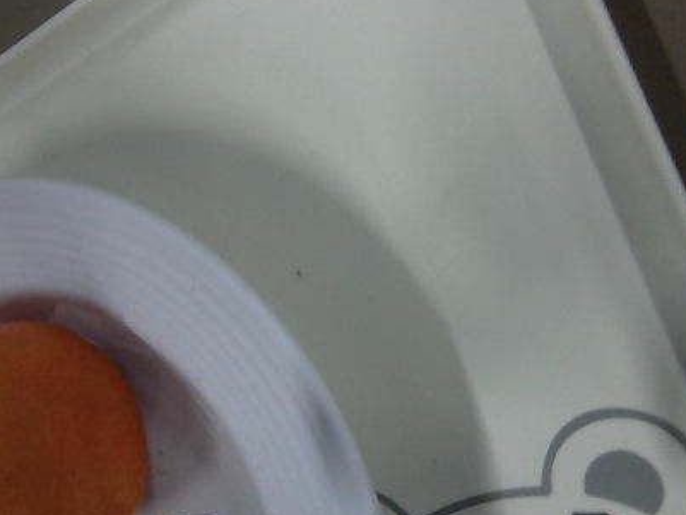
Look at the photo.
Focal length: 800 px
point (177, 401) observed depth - 22.5 centimeters
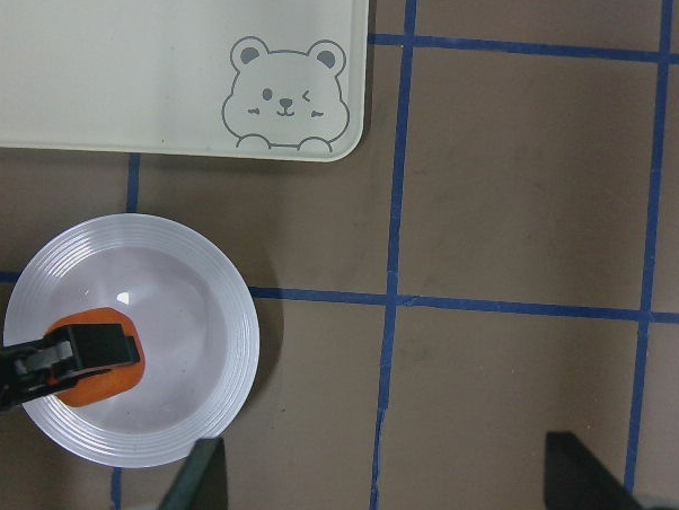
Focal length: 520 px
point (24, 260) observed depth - 48.8 centimeters
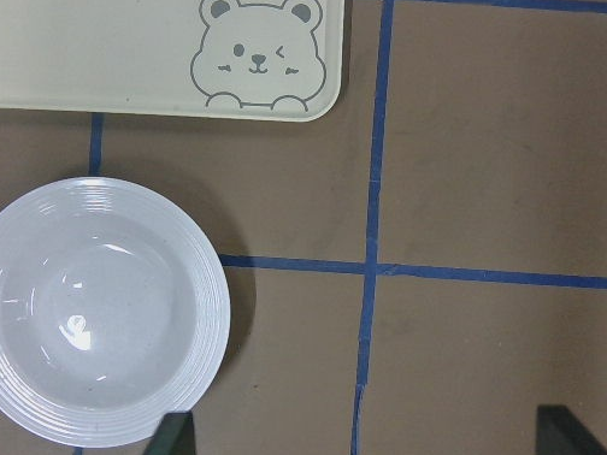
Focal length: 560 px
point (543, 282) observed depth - 48.6 centimeters
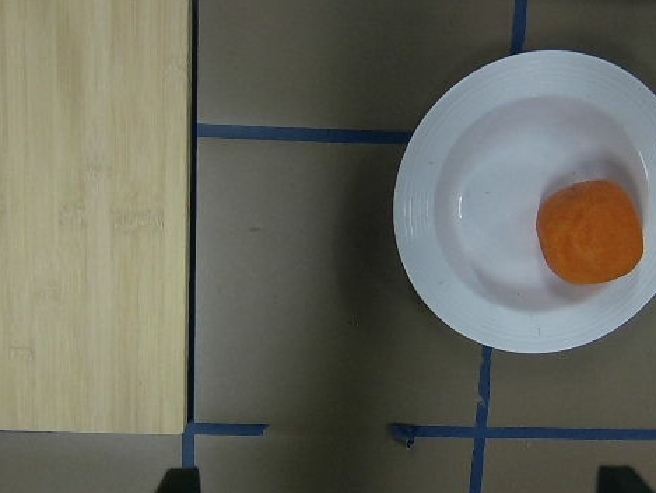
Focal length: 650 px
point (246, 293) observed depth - 50.9 centimeters
